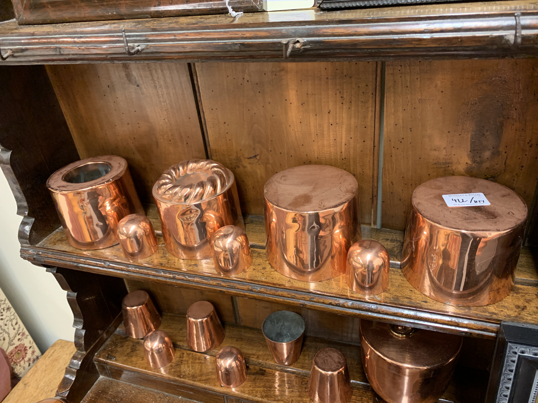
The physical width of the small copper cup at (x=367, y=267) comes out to 2 inches.
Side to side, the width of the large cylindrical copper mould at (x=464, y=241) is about 6 inches.
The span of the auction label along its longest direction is 2 inches.
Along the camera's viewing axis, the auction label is 26 inches out.
